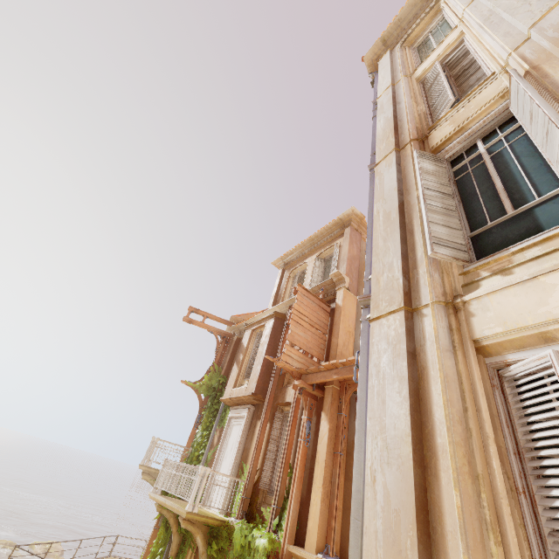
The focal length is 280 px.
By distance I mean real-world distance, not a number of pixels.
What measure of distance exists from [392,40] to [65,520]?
98.2 metres

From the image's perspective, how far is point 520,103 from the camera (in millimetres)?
3688

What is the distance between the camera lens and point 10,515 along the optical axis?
55.2 meters

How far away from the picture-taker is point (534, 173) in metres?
3.37

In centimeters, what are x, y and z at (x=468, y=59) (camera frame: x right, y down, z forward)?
(397, -461, 587)

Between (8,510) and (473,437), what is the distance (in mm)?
93026

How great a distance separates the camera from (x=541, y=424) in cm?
205

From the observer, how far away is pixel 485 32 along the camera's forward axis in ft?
17.0

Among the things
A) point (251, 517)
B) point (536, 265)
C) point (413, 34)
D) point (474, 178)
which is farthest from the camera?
point (413, 34)

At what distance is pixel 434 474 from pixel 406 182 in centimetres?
422

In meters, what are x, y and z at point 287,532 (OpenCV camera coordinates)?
(0.21, 6.38, 7.05)

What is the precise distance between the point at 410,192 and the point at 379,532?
434 cm

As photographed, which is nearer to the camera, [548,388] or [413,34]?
[548,388]

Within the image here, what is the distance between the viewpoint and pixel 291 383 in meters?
11.2

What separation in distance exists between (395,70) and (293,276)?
10117 mm

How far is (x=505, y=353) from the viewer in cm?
247

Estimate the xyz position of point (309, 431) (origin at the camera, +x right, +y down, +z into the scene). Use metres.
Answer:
(0.92, 4.61, 8.50)

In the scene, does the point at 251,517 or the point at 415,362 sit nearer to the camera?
the point at 415,362

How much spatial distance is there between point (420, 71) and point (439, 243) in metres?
6.56

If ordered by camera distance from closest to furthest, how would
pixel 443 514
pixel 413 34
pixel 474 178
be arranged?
1. pixel 443 514
2. pixel 474 178
3. pixel 413 34

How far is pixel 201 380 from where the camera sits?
15273 mm

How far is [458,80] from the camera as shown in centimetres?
577
